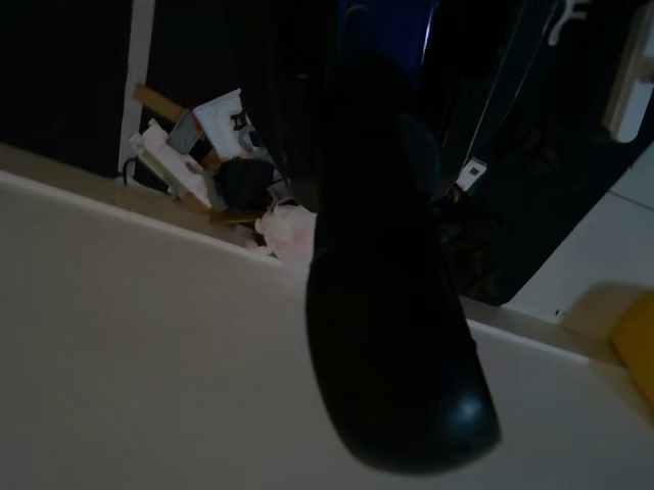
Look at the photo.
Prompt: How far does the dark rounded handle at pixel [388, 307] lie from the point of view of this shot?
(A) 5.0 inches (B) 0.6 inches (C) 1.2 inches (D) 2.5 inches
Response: (D) 2.5 inches

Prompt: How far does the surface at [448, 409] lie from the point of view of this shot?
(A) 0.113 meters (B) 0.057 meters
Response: (B) 0.057 meters

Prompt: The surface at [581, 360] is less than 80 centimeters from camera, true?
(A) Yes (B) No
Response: (B) No

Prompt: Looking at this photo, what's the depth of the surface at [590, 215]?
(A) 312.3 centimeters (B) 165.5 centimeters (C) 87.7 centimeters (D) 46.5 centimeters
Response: (C) 87.7 centimeters

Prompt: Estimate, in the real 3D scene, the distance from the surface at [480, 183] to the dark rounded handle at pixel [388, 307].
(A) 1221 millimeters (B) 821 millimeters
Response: (B) 821 millimeters

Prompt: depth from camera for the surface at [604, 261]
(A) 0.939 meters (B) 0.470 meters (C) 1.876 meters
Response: (A) 0.939 meters

